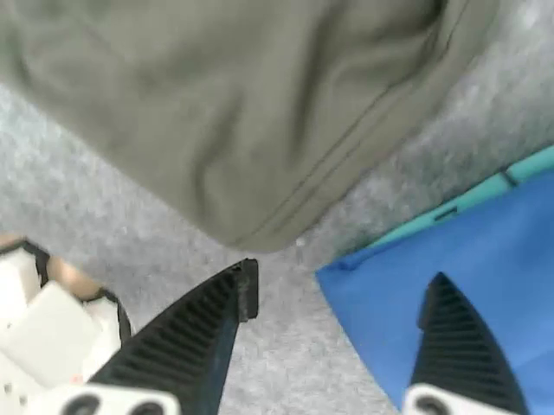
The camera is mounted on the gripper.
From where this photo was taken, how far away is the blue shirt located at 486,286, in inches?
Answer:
Roughly 6.6 inches from the viewpoint.
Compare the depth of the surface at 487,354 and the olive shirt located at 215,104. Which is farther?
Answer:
The olive shirt located at 215,104 is farther.
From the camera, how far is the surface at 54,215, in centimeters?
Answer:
22.1 centimeters.
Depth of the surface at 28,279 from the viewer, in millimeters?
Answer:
That's 235 millimeters.
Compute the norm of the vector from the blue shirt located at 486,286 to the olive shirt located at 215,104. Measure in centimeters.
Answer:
Best guess: 14.6 centimeters.
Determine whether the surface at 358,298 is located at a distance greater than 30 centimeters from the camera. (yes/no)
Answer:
no
